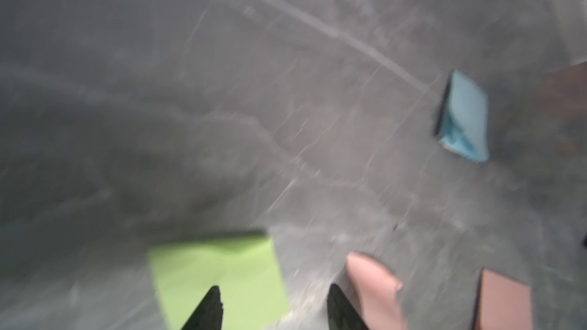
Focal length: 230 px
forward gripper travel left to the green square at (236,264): 1.7 in
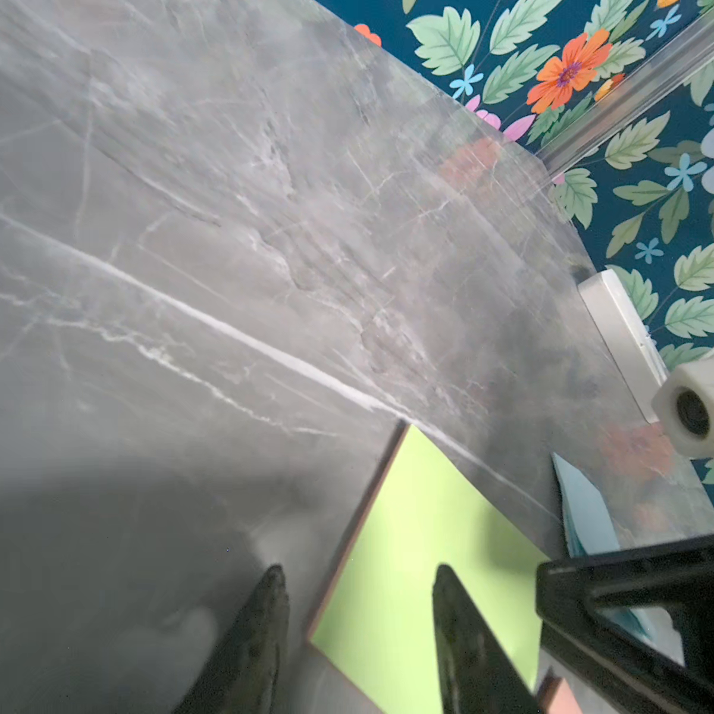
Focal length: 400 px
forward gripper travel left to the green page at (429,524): 1.4 in
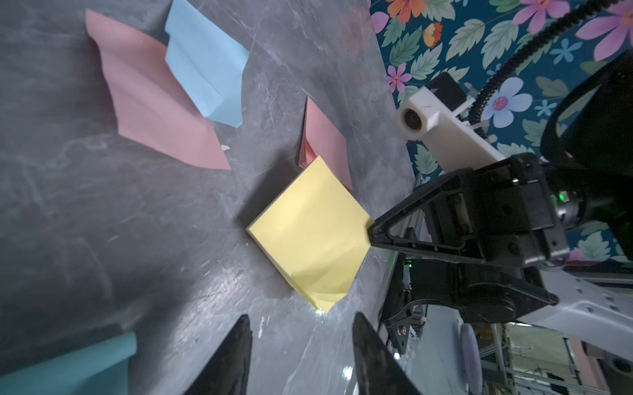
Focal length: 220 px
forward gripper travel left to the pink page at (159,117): 1.9 in
